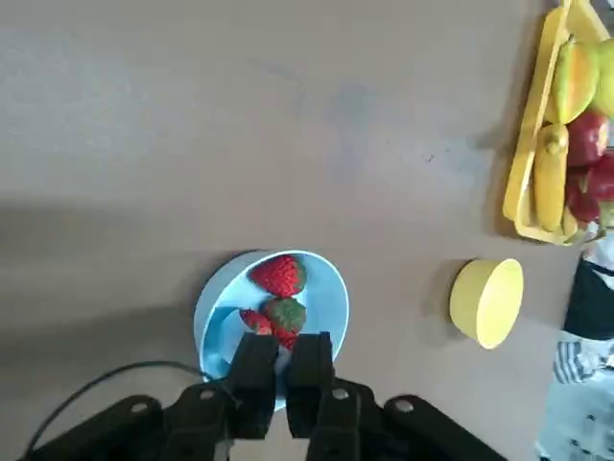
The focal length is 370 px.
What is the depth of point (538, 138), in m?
0.483
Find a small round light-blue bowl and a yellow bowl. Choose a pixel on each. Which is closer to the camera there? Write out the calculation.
Small round light-blue bowl: pixel (320, 302), depth ≈ 30.4 cm
Yellow bowl: pixel (491, 319), depth ≈ 51.0 cm
Compare the depths: 30.4 < 51.0
Answer: small round light-blue bowl
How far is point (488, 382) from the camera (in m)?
0.604
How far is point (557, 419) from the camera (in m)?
3.747
